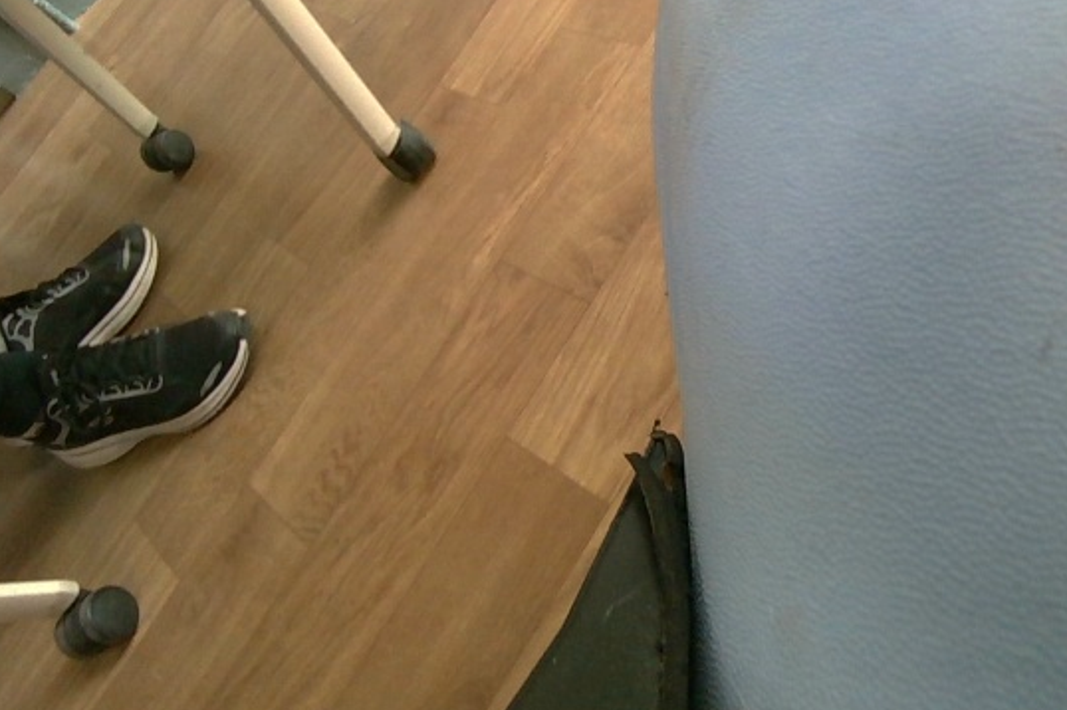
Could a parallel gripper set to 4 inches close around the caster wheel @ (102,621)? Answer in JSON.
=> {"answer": true}
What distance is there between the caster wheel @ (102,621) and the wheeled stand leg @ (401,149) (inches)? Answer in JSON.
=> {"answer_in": 20.5}
